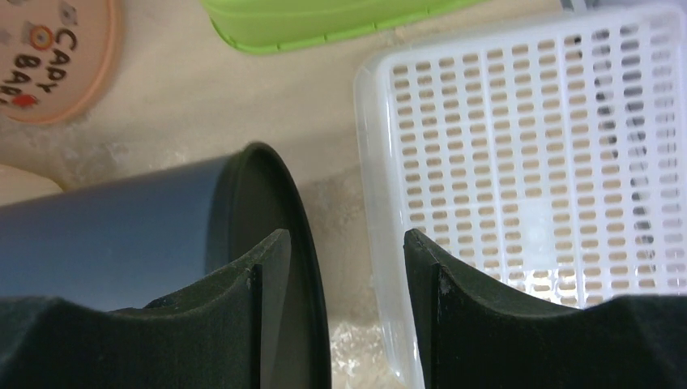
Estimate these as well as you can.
<question>Camera view: the white perforated basket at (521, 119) left or right of the gripper?</question>
<answer>Right</answer>
<question>What's the remaining forward stroke to the white perforated basket?</question>
<answer>About 107 millimetres</answer>
<question>Along the viewing direction, how far away is the green container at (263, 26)?</question>
<answer>About 331 millimetres</answer>
